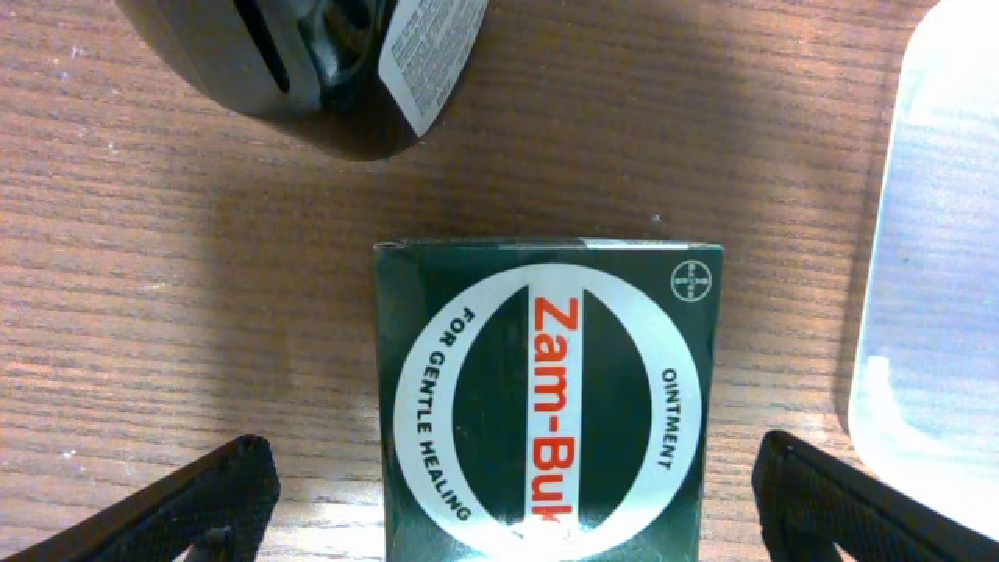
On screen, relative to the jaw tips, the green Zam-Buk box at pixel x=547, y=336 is higher.
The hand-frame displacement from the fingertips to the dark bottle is 0.7 in left, 2.7 in up and 0.4 in back.
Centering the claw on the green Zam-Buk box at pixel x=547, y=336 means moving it 0.3 in right and 1.0 in up.
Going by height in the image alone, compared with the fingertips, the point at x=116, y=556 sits lower.
